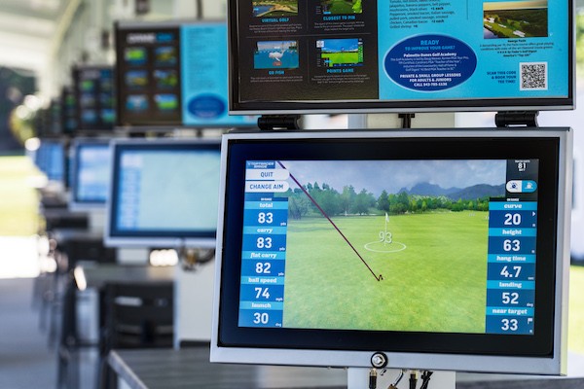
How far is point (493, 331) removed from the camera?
1.70 meters

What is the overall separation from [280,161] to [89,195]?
5282mm

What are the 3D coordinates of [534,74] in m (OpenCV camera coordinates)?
(0.40, -0.20, 1.76)

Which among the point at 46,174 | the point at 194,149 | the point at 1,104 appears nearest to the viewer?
the point at 194,149

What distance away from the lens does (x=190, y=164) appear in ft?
12.5

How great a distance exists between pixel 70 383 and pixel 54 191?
6694 millimetres

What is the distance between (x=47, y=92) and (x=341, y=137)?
2628cm

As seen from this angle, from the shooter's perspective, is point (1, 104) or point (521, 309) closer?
point (521, 309)

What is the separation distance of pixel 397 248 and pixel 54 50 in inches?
931

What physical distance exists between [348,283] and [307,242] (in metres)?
0.10

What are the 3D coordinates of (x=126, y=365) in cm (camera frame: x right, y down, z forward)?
(-39, 40, 255)

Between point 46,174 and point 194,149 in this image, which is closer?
point 194,149

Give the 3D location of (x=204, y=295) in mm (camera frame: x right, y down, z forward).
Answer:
(-380, 439, 4703)

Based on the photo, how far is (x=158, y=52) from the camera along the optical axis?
416 cm

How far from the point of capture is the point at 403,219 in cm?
176

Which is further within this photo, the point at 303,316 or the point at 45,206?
the point at 45,206

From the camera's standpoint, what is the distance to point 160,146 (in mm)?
3805

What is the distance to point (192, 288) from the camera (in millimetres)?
4691

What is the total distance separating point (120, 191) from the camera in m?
3.85

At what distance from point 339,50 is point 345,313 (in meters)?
0.44

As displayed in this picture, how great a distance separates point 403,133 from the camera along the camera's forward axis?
1.76 metres

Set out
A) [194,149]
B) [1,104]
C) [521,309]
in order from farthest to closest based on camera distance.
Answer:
1. [1,104]
2. [194,149]
3. [521,309]

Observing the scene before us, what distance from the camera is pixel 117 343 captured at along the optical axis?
4.27 m
